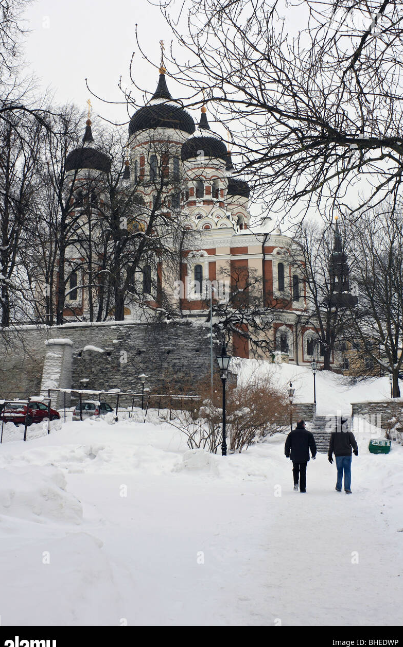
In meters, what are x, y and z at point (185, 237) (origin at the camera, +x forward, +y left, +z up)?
(32.68, 0.86, 4.65)

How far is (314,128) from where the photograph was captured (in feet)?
20.3

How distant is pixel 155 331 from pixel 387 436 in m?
13.2

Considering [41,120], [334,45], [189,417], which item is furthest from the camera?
[189,417]

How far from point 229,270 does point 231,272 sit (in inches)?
54.0

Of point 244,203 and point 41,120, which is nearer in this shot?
point 244,203

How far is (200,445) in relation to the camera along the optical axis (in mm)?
17084

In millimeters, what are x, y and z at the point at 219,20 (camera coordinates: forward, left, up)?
(6099, -183, 3077)

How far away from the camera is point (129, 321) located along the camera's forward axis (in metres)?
31.5

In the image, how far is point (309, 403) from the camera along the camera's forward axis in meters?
28.2

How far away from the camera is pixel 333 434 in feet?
41.9

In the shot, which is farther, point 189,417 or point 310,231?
point 310,231

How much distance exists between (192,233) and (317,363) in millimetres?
16396

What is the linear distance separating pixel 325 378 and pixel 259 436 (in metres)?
22.7

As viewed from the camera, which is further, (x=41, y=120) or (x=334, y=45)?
(x=41, y=120)

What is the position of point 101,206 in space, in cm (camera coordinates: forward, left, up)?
(3300, 546, 639)

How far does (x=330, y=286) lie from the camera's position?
1865 inches

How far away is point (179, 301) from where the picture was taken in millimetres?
44980

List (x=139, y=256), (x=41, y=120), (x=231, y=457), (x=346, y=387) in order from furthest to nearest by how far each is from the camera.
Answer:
(x=346, y=387)
(x=139, y=256)
(x=231, y=457)
(x=41, y=120)

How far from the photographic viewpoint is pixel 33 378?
30917mm

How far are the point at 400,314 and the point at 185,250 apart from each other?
1419 centimetres

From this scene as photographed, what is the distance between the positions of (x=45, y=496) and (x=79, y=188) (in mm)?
31399
